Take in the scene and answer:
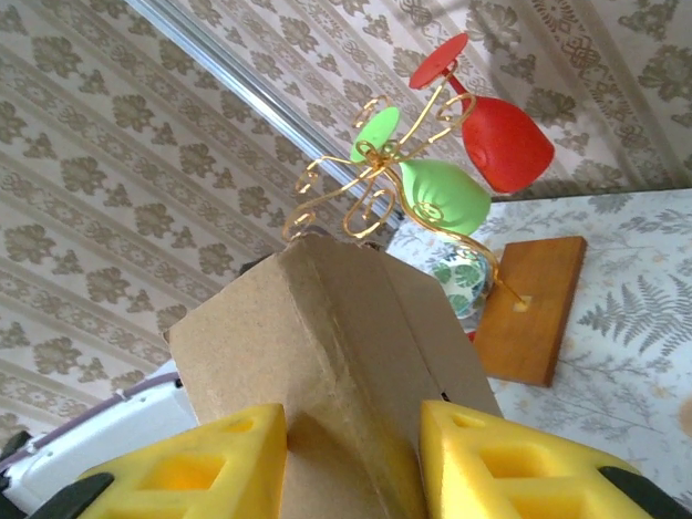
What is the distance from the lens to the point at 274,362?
0.10 metres

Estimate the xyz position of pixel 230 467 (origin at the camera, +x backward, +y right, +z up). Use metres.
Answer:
(-0.066, -0.018, -0.032)

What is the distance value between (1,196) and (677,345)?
3.089 feet

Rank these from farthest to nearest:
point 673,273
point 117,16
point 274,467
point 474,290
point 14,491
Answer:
1. point 117,16
2. point 474,290
3. point 673,273
4. point 14,491
5. point 274,467

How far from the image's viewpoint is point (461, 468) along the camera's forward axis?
0.211 ft

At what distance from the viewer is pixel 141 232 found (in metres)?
0.79

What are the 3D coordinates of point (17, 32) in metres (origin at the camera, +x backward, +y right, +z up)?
(-0.681, -0.523, 0.361)

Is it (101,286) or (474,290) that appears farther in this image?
(101,286)

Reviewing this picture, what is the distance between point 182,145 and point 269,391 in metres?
0.81

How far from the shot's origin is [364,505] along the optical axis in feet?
0.29

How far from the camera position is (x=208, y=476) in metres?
0.07

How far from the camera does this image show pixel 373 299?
4.85 inches

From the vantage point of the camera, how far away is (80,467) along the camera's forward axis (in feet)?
1.29

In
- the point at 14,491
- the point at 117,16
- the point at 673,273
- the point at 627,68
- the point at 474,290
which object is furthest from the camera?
the point at 117,16

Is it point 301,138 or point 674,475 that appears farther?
point 301,138

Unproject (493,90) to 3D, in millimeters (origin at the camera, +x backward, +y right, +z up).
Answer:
(-569, 196, 225)

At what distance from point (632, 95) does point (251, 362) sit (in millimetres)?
542

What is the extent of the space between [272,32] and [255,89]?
6.50 inches

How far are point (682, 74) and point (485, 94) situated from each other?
0.723 ft

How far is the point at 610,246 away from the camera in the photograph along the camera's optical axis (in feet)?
1.83

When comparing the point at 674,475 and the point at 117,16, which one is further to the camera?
the point at 117,16

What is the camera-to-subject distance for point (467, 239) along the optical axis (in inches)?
19.86

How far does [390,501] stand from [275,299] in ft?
0.16
